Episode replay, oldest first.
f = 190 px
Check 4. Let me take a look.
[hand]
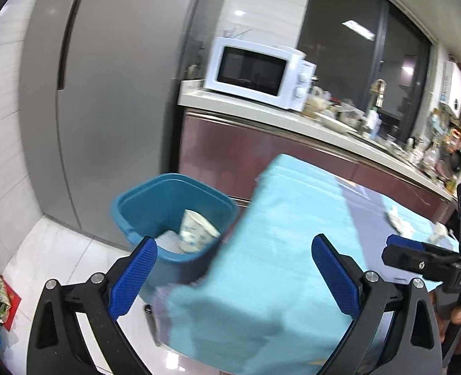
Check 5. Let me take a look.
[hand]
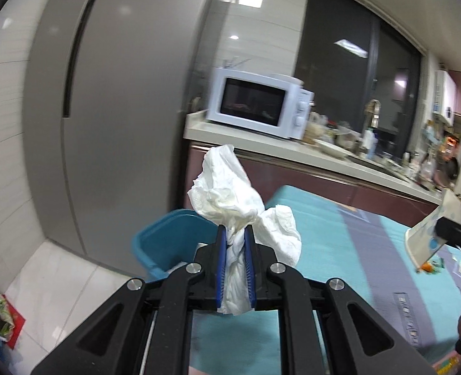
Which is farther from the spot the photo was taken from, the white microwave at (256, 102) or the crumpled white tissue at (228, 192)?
Of the white microwave at (256, 102) and the crumpled white tissue at (228, 192), the one with the larger depth is the white microwave.
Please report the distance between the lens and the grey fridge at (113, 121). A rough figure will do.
The z-distance from the camera to the grey fridge at (113, 121) is 58 cm.
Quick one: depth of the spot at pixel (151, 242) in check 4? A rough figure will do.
The estimated depth of the spot at pixel (151, 242) in check 4 from the camera is 10 cm.
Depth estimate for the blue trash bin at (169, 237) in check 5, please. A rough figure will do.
The range from the camera to the blue trash bin at (169, 237) in check 5 is 44 cm.
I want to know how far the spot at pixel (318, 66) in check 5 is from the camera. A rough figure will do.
The camera is separated from the spot at pixel (318, 66) in check 5 by 113 cm.
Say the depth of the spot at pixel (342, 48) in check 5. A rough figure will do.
Measured from the camera, the spot at pixel (342, 48) in check 5 is 105 cm away.
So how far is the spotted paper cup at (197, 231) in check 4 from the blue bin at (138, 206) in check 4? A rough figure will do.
Going straight from the spotted paper cup at (197, 231) in check 4 to the blue bin at (138, 206) in check 4 covers 14 cm.
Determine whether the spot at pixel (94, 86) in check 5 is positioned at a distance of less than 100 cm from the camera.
yes
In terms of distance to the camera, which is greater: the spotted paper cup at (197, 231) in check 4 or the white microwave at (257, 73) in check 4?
Between the white microwave at (257, 73) in check 4 and the spotted paper cup at (197, 231) in check 4, the one that lies farther from the camera is the white microwave.
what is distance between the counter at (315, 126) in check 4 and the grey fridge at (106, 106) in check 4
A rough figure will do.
As the crow flies, the counter at (315, 126) in check 4 to the grey fridge at (106, 106) in check 4 is 80 cm.
